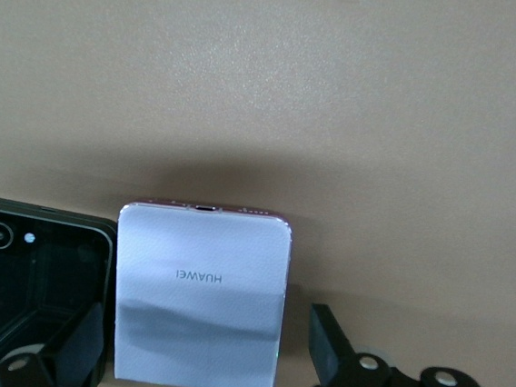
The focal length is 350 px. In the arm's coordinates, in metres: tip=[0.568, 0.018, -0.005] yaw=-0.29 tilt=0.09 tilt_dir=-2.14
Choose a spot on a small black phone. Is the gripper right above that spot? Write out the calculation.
Small black phone: at (30, 269)
Going straight down, the gripper lands at: (206, 311)
Offset right in the picture ~ -0.076 m
Offset up in the picture ~ 0.025 m
Picture right, in the arm's axes = (cos(yaw), sin(yaw)) = (cos(-0.29), sin(-0.29)) = (0.958, -0.286)
Picture up, in the arm's axes = (-sin(yaw), cos(yaw)) = (0.286, 0.958)
Move = offset right * picture right + offset up * picture up = -0.076 * (0.958, -0.286) + 0.025 * (0.286, 0.958) = (-0.066, 0.046) m
New position = tip + move = (0.568, 0.018) + (-0.066, 0.046) = (0.502, 0.064) m
Distance to move = sqrt((-0.066)**2 + 0.046**2) = 0.080 m
Lined up (within 0.02 m)? 0.080 >= 0.02, so no
